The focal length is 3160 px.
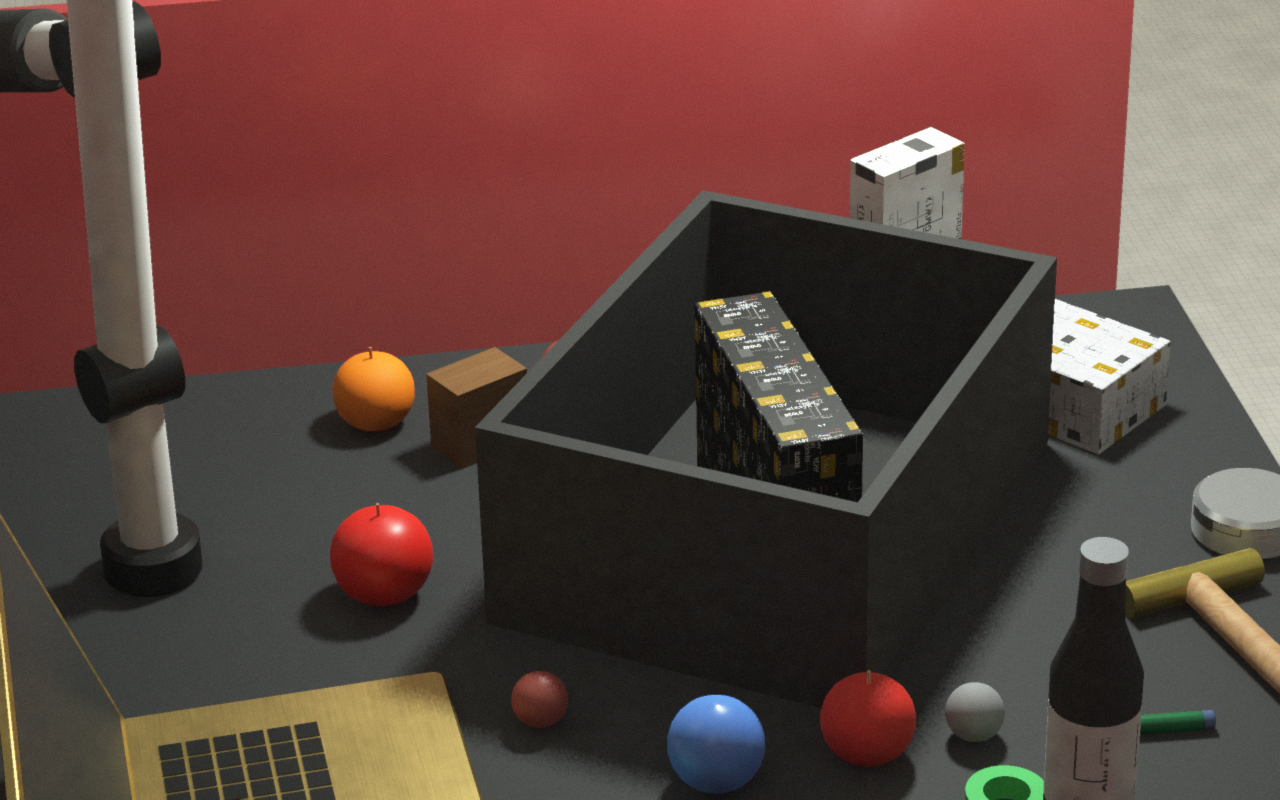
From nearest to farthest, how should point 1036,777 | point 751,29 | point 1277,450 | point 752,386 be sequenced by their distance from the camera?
point 1036,777, point 752,386, point 751,29, point 1277,450

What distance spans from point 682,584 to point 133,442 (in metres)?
0.422

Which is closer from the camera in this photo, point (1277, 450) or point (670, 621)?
point (670, 621)

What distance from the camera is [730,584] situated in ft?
7.266

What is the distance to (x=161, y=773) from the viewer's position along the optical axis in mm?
2166

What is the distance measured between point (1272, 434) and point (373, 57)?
4.605 feet

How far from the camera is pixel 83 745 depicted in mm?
2053

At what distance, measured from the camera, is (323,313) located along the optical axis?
2855mm

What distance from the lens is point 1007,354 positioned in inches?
93.29

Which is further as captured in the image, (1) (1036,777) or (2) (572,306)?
(2) (572,306)

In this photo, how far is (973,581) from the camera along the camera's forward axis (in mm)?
2366

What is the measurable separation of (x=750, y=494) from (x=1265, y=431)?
5.462 ft

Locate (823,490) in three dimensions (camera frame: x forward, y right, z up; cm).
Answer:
(226.1, 13.1, -6.5)

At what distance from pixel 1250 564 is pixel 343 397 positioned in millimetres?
731

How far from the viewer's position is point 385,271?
2.843 meters

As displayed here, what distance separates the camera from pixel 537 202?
9.286 feet

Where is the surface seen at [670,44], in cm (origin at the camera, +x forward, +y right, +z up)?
(277.1, 2.7, 31.2)
